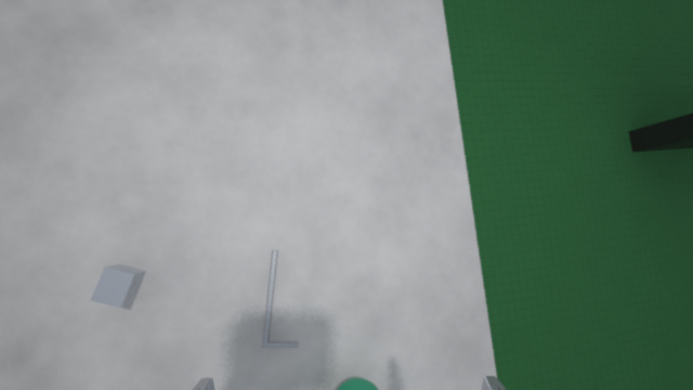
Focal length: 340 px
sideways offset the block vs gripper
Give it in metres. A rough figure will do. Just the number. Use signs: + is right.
-0.16
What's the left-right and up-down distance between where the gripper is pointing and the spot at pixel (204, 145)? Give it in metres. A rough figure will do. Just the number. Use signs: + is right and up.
(-0.12, 0.05)
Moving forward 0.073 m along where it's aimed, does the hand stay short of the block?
Yes
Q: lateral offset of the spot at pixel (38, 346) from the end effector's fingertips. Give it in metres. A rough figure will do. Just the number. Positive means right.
-0.22
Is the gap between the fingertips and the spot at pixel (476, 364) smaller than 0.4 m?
Yes
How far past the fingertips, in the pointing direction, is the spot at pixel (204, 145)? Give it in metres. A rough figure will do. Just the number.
0.19
